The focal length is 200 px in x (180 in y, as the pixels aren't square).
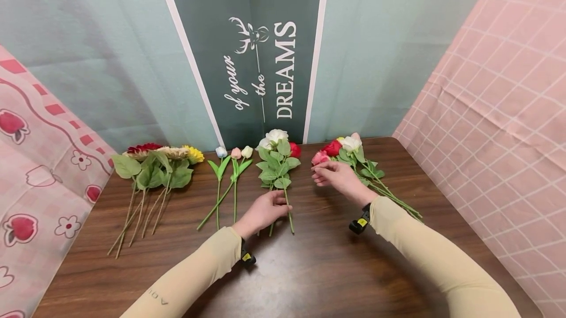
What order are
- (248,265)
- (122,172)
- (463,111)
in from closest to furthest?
(248,265) → (463,111) → (122,172)

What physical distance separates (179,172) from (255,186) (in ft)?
0.759

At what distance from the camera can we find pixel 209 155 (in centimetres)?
70.2

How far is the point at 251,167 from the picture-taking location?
66.7 cm

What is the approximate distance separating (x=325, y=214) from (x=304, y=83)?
0.405 meters

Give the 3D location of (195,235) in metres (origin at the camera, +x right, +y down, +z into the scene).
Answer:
(-0.209, 0.213, 0.515)

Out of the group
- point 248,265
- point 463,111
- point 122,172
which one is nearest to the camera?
point 248,265

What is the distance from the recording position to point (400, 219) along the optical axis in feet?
1.302

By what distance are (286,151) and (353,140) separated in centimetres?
23.1

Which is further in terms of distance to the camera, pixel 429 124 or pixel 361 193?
pixel 429 124

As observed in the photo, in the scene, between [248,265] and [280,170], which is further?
[280,170]

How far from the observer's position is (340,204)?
22.52 inches

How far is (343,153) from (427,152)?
0.867 feet

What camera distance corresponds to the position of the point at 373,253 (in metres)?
0.484

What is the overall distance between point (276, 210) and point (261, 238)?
0.376 ft

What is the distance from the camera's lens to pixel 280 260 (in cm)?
47.4

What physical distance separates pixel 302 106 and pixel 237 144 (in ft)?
0.870

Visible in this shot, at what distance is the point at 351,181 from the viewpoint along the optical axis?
1.474 ft

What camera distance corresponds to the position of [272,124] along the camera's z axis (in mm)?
678

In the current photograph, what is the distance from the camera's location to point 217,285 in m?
0.437

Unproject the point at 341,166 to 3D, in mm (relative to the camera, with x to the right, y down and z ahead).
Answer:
(152, 20, 489)

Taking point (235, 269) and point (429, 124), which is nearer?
point (235, 269)

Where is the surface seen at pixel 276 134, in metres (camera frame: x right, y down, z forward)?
(-0.007, -0.088, 0.644)
